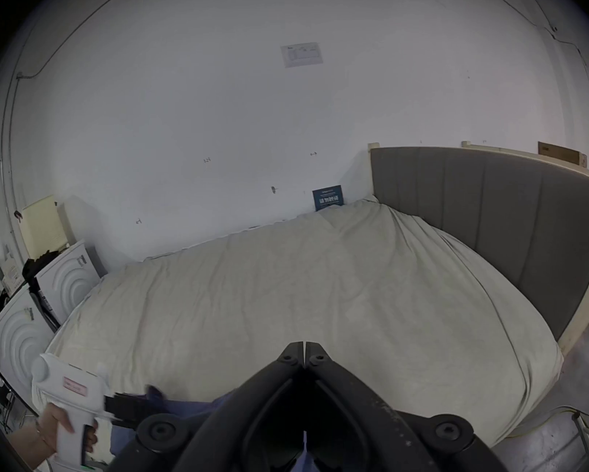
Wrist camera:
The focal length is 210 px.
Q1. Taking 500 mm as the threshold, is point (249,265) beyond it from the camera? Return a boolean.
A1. True

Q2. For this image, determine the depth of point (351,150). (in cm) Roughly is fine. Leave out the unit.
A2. 114

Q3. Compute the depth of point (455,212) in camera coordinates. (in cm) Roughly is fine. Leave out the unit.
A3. 48

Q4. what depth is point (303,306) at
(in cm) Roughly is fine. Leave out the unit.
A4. 47

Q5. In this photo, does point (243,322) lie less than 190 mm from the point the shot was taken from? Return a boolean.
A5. False

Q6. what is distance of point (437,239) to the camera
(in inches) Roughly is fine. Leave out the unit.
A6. 21

